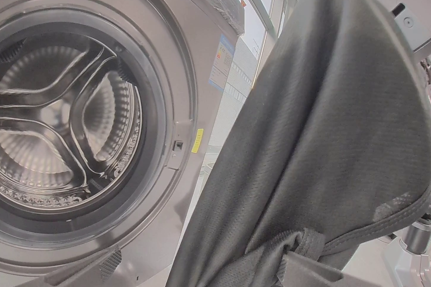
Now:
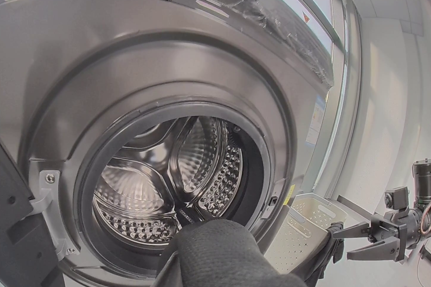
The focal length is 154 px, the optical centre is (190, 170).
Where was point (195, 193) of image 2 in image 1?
[109, 163]
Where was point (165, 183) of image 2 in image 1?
[69, 149]
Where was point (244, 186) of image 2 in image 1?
[144, 130]
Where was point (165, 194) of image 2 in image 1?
[73, 163]
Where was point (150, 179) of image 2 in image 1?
[54, 146]
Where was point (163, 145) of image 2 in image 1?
[67, 106]
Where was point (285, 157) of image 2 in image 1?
[187, 94]
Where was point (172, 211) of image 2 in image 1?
[84, 184]
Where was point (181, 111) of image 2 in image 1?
[46, 20]
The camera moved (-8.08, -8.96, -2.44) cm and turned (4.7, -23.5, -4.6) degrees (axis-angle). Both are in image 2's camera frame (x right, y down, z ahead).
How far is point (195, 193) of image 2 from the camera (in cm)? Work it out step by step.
Same point in image 1: (109, 163)
Lens distortion: too large to triangulate
Depth ≈ 59.8 cm
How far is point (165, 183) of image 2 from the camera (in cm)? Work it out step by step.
Same point in image 1: (69, 149)
Lens distortion: too large to triangulate
Depth ≈ 51.8 cm
